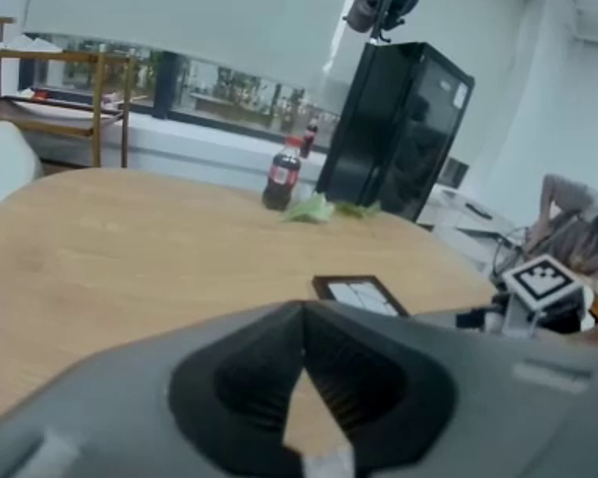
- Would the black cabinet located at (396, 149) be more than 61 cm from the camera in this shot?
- yes
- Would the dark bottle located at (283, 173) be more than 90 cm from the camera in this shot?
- no
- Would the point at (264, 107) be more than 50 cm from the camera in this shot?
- yes
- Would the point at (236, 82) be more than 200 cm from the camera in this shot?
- no
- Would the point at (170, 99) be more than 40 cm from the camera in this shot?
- yes
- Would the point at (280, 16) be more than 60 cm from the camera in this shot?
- yes
